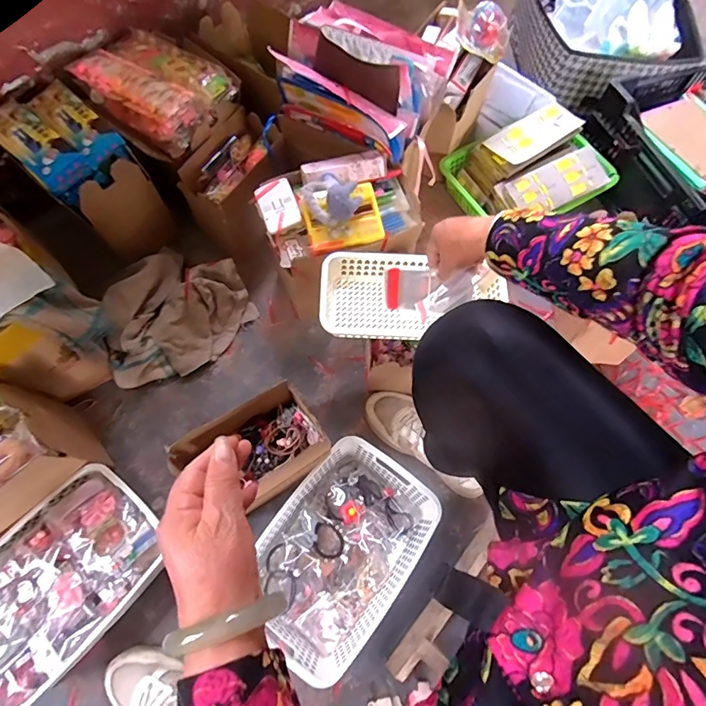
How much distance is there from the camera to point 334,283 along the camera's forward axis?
2.257ft

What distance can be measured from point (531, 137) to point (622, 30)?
387mm

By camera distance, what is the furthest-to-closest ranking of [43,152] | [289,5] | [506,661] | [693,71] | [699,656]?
[289,5] > [693,71] > [43,152] > [506,661] > [699,656]

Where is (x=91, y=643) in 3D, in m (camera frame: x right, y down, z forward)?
(-0.360, 0.400, 0.613)

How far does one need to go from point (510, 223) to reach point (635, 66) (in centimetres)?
82.8

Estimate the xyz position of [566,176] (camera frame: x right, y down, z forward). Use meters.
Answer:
(0.442, -0.364, 0.923)

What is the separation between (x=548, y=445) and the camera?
1.225ft

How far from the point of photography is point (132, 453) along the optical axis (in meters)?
0.781

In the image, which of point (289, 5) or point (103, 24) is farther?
point (289, 5)

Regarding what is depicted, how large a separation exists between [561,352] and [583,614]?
0.709 feet

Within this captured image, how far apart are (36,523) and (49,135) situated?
0.594 meters

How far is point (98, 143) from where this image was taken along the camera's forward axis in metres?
0.724

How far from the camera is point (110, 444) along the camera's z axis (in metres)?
0.785

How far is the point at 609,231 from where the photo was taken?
37.5 cm

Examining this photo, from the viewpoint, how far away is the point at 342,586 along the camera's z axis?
2.232 feet

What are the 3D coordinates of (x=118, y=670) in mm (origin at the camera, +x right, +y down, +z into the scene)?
(-333, 451, 635)

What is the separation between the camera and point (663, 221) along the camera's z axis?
0.906m

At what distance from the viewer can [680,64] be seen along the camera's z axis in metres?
0.963

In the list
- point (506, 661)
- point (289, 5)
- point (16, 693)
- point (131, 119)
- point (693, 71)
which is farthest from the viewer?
point (289, 5)

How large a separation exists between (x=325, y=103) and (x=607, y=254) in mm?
528

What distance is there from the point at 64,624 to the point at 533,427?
2.134 feet

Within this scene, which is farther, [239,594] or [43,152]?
[43,152]

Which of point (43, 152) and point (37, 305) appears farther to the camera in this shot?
point (43, 152)
